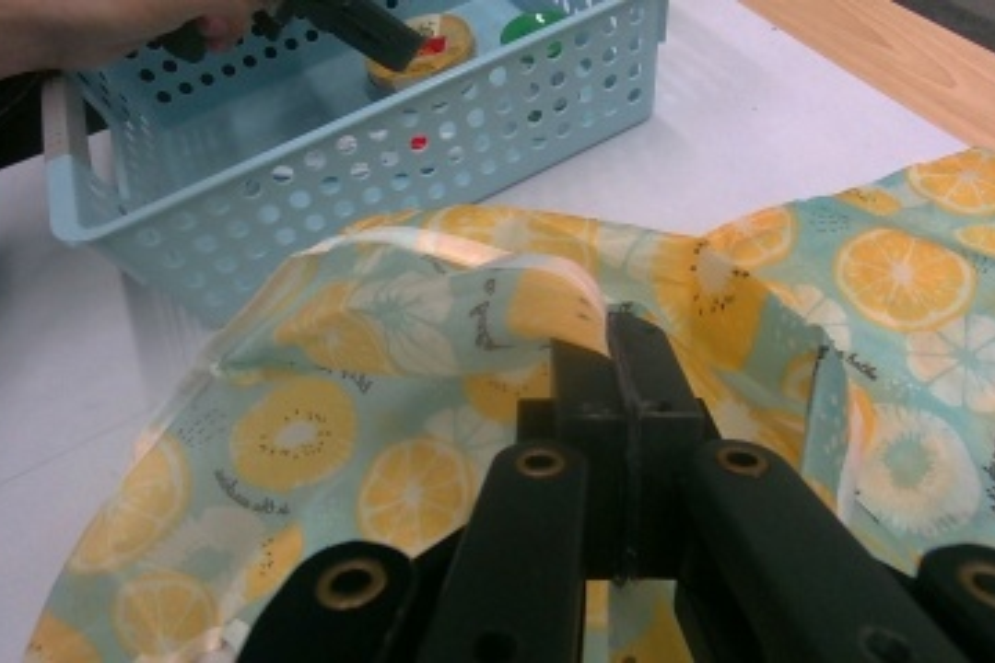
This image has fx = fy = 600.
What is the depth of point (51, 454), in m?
0.277
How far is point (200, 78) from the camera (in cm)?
38.8
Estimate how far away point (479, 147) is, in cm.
29.6
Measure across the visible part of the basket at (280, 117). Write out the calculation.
Real span ≈ 28.2 cm
Opposite edges: (51, 212), (653, 92)
Span in the image = √((653 − 51)² + (212 − 92)²) = 614 px
